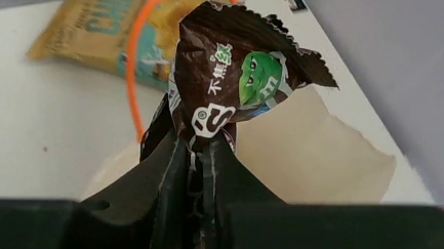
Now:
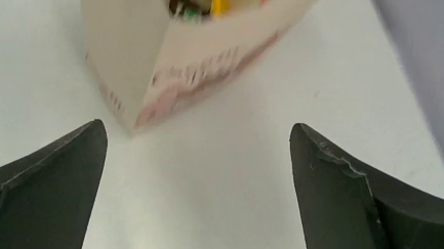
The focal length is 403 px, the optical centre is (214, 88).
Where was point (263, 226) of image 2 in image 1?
out of view
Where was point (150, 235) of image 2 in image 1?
out of view
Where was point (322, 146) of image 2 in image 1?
on the gripper
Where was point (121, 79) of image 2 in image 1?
out of view
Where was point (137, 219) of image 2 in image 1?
out of view
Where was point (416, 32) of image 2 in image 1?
[438, 159]
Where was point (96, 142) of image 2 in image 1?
on the gripper
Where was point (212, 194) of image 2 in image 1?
out of view
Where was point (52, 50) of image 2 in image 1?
out of view
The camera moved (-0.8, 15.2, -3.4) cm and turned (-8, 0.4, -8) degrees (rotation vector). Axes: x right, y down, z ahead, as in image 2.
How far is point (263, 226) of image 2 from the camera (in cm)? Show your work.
In image 1: out of view, so can't triangulate
Estimated depth ≈ 48.3 cm
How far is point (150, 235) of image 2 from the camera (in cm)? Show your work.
In image 1: out of view, so can't triangulate
Estimated depth ≈ 44.7 cm
